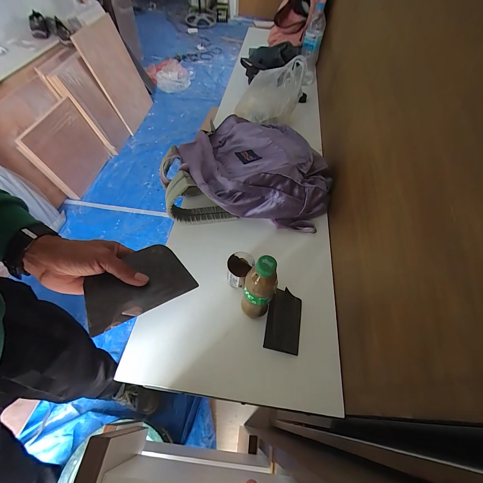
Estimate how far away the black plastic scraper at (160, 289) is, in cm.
35.3
